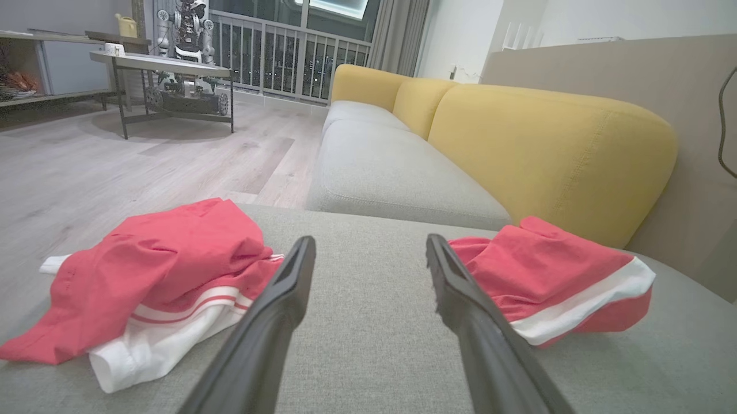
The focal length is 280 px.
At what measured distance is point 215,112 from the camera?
94.58 inches

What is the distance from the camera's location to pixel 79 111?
1852 millimetres

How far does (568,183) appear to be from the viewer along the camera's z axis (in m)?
0.670

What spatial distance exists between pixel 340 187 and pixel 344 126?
71.3 centimetres

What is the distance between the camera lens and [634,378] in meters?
0.275

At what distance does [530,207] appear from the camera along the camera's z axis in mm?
752

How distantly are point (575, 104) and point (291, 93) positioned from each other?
310.3 centimetres

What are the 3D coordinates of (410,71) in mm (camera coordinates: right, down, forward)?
(494, -1433, 3175)

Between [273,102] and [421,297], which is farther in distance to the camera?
[273,102]

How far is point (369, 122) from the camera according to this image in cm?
151.8

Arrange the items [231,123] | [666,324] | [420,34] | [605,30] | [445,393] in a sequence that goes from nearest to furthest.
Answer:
1. [445,393]
2. [666,324]
3. [605,30]
4. [231,123]
5. [420,34]

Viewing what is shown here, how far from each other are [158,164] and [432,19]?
274.1 cm

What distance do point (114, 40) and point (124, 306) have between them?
257.9 centimetres

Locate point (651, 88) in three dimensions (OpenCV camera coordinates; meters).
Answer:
(0.794, -0.309, 0.746)

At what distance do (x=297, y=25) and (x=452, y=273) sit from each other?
3609mm

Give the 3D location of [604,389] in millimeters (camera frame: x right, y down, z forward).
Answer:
(230, 186, 259)

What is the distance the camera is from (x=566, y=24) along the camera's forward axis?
1.450 meters

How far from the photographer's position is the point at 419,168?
875 mm

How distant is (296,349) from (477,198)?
25.97 inches

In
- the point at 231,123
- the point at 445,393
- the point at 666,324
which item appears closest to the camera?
the point at 445,393

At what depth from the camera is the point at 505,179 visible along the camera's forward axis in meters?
0.868

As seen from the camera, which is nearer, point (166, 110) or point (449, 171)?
point (449, 171)

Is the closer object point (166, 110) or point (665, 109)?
point (665, 109)
